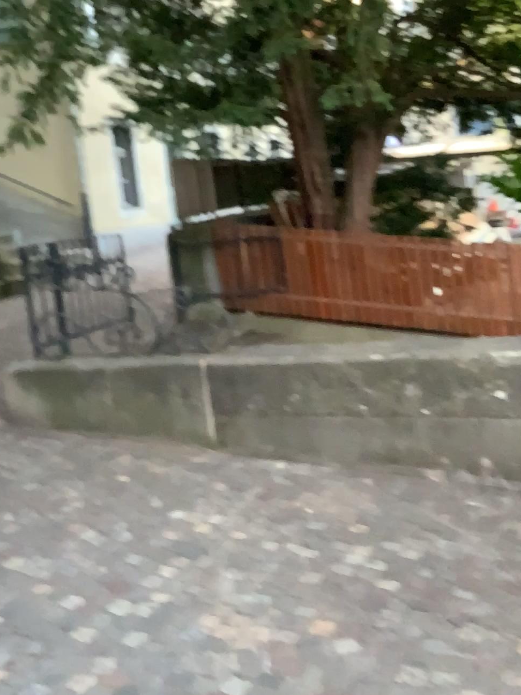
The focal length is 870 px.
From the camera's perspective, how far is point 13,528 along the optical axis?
14.4ft

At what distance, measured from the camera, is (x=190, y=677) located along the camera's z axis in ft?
9.61

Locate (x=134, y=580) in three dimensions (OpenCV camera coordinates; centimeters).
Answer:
(-53, 97, 370)

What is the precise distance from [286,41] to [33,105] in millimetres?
1416

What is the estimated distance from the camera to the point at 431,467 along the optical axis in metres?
4.63

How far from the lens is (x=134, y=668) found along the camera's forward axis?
3.01 meters

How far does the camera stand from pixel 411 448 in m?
4.65

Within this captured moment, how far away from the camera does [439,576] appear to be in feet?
11.6

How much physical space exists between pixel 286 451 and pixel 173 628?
1874mm

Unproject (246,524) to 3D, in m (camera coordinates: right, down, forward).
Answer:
(-0.07, 0.85, 4.24)

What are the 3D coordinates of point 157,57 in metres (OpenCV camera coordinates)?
(-0.57, -1.61, 4.72)

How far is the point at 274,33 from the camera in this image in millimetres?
4567

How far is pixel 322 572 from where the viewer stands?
3.66 m

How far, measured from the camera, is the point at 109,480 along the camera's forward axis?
4.98m
